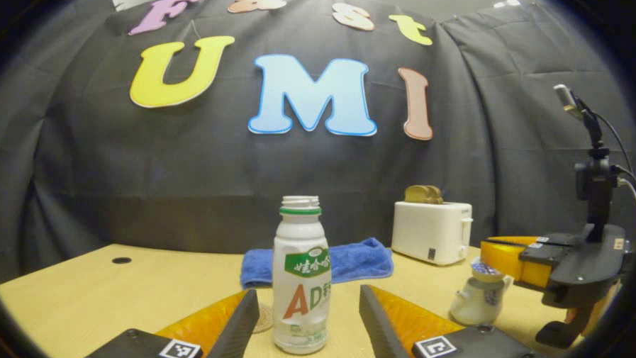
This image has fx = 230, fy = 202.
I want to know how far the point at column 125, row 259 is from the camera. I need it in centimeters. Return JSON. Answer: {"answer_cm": 39.7}
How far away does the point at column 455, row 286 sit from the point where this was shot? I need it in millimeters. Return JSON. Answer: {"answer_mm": 327}
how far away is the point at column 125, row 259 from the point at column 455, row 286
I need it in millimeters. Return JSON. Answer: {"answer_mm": 774}
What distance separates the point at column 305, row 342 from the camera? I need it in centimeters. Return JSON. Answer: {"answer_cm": 17.6}
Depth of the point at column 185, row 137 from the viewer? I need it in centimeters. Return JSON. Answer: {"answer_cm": 55.3}
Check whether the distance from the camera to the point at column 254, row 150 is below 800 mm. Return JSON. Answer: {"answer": true}
